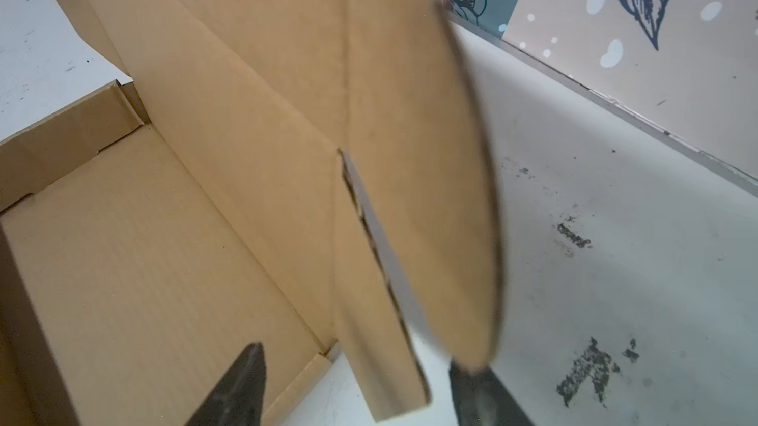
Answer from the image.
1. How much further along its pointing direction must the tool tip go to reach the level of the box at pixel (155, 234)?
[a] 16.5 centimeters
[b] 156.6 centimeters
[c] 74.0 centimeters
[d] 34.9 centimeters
a
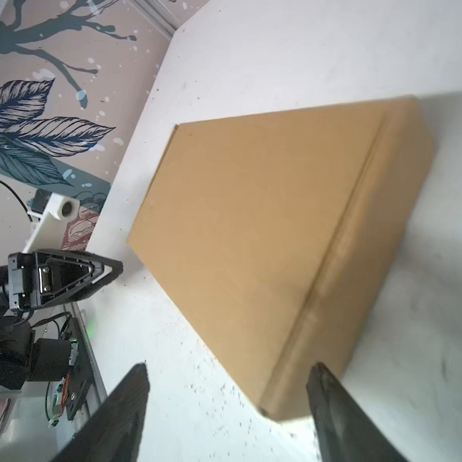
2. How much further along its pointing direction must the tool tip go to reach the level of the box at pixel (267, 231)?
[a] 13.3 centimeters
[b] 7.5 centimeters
b
